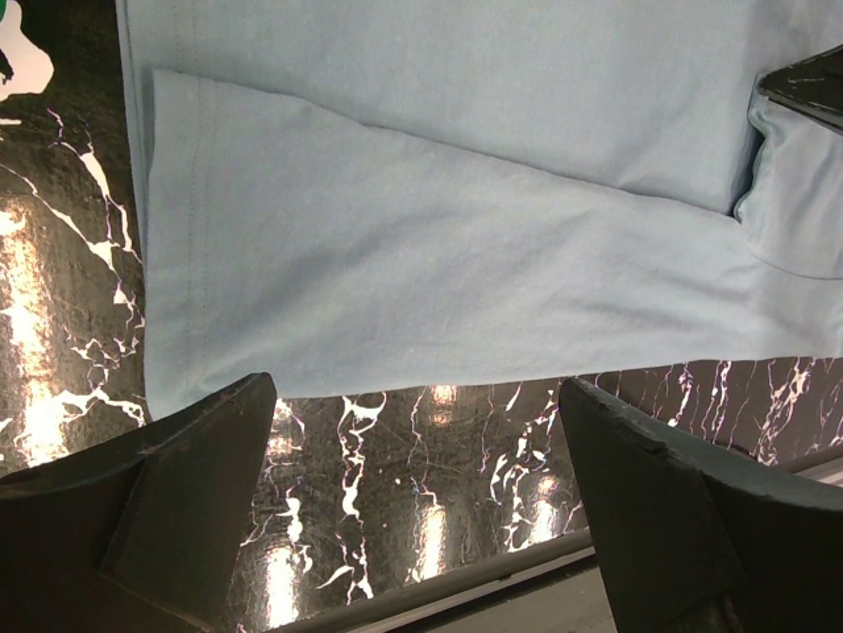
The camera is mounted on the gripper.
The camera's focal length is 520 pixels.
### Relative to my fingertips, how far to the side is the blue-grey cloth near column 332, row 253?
Best guess: 1.7 in to the left.

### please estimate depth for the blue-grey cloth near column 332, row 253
The blue-grey cloth near column 332, row 253 sits about 9.9 in away.

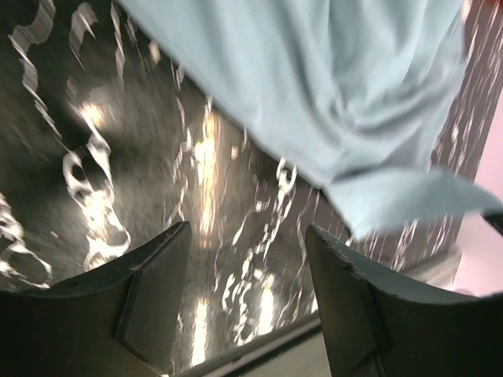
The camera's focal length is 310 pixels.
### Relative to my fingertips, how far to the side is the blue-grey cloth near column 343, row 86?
Best guess: 3.3 in to the right.

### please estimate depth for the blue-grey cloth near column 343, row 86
The blue-grey cloth near column 343, row 86 sits about 11.1 in away.

